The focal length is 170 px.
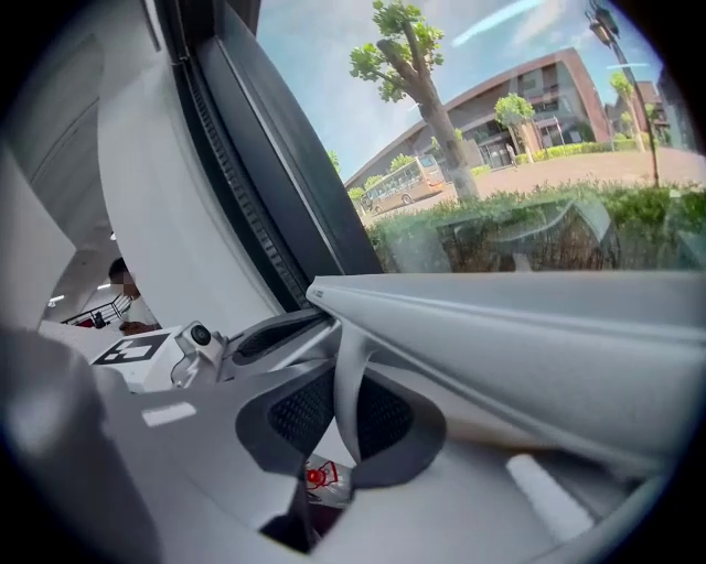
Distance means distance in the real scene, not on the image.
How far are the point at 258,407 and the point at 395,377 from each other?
6.4 centimetres

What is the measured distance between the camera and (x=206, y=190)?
0.229 metres

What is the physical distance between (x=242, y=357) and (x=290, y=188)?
9.33 inches

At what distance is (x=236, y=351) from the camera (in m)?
0.114

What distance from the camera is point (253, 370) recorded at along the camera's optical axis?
0.307 feet

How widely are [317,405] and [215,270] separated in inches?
11.83

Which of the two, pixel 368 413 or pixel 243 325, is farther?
pixel 243 325

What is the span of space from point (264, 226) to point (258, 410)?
0.236 metres

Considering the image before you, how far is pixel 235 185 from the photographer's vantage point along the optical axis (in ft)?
0.662

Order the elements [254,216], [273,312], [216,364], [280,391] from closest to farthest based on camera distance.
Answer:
[280,391]
[216,364]
[254,216]
[273,312]

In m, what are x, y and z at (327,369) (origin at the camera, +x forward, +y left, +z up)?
(0.086, 0.012, -0.051)

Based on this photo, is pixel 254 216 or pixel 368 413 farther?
pixel 254 216

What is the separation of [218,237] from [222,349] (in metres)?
0.226

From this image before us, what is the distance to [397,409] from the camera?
0.065 m

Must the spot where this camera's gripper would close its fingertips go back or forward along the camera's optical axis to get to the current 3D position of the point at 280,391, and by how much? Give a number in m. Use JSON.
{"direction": "back", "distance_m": 0.045}

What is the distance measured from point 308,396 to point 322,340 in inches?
1.59

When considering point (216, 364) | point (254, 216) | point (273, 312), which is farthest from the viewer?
point (273, 312)

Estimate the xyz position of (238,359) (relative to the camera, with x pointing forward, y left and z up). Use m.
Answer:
(0.106, 0.083, -0.062)

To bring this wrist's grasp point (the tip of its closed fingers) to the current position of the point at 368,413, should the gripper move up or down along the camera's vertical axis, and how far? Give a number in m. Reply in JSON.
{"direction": "down", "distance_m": 0.023}

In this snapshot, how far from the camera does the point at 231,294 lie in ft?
0.901

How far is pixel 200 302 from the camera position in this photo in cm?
25.0

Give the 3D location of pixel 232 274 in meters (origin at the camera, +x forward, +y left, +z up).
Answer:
(0.272, 0.214, 0.006)

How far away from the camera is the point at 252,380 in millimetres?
65

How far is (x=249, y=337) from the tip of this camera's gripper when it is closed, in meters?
0.080

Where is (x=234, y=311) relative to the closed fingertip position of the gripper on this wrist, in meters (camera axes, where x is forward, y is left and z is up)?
(0.173, 0.210, -0.010)

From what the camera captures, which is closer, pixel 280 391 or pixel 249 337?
pixel 280 391

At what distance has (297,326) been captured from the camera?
0.129 metres
